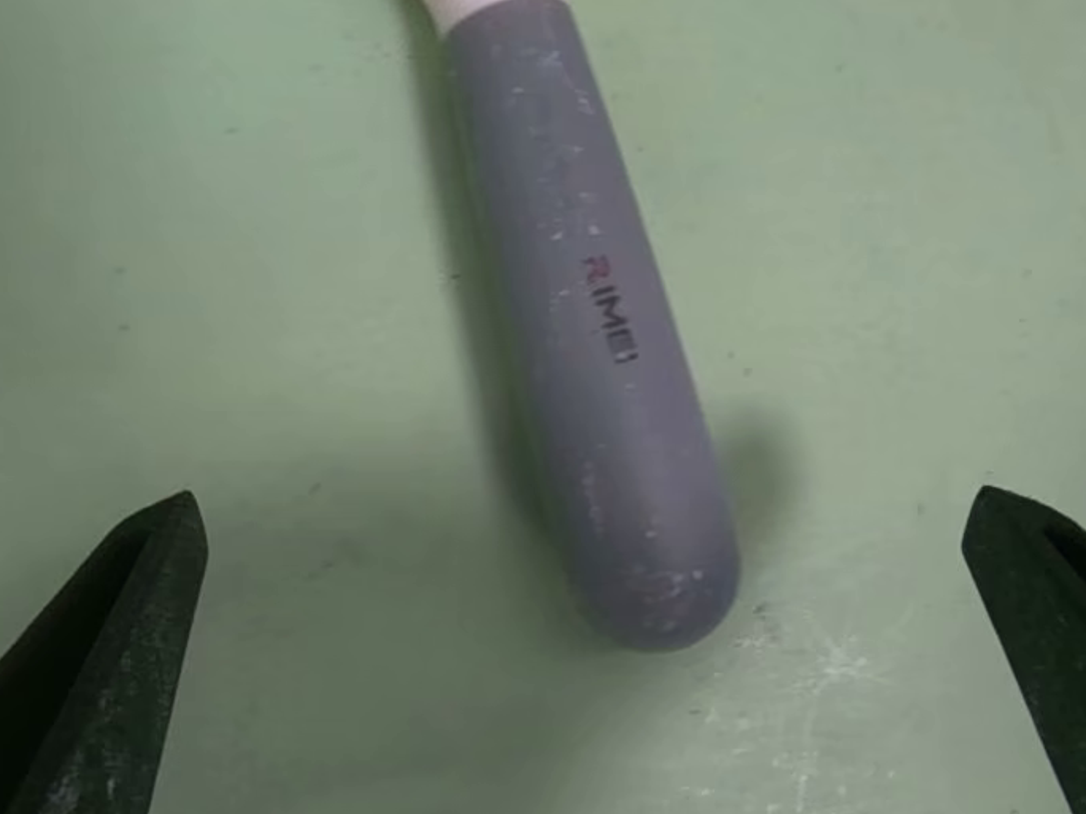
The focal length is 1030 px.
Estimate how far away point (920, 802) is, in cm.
16.2
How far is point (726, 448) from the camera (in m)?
0.151
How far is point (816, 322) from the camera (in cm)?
15.1
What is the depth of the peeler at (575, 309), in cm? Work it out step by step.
Real size ≈ 2.1 cm
Endpoints: (503, 331), (662, 283)
Apparent size = sqrt((662 - 503)^2 + (331 - 283)^2) = 166 px
Depth = focal length * real size / apparent size = 1030 * 2.1 / 166 = 13.0 cm
